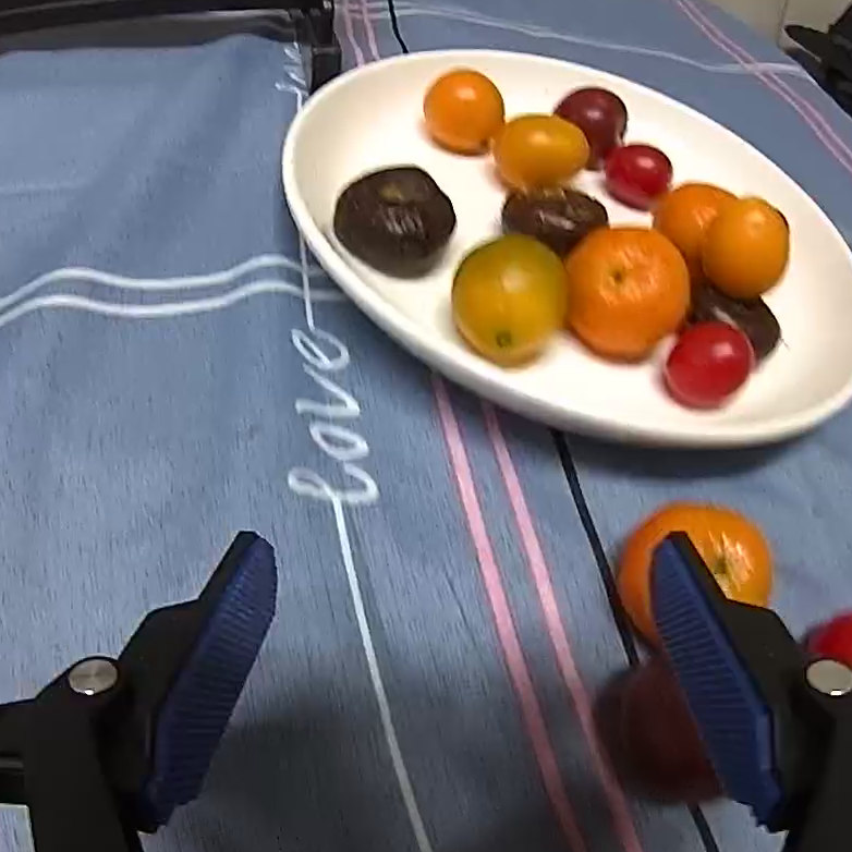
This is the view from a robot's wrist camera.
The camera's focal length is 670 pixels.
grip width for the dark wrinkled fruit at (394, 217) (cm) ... 4.0
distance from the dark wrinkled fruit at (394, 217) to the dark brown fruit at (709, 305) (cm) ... 11.6
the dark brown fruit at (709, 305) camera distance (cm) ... 22.9
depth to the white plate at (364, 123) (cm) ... 28.2
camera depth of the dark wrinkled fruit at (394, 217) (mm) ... 222
